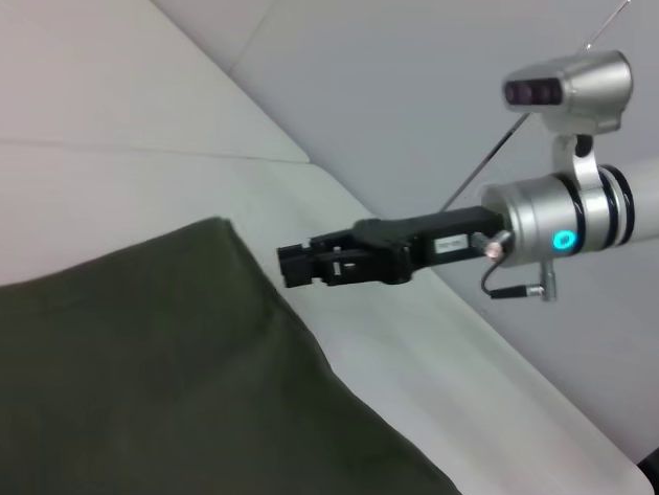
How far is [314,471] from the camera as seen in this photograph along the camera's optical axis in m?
0.38

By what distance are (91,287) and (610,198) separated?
354 millimetres

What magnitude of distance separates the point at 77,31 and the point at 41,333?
0.49 m

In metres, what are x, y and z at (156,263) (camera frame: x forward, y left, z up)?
(0.442, 0.120, -0.011)

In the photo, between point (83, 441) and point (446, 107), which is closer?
point (83, 441)

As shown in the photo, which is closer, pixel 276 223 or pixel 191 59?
pixel 276 223

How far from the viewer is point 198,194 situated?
584 millimetres

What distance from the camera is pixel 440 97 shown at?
82.5 centimetres

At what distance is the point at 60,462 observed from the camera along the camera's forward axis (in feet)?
0.92

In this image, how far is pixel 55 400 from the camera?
303mm

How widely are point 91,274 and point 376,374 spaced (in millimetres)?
246

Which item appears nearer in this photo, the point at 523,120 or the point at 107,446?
the point at 107,446

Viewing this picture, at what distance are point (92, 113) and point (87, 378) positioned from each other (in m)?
0.33

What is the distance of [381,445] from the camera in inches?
17.29

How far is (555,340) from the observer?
0.80 metres

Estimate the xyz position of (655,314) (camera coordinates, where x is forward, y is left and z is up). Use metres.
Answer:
(0.746, -0.375, -0.077)

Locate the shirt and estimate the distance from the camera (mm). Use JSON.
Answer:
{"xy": [154, 384], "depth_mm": 352}

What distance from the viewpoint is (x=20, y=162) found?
443 millimetres
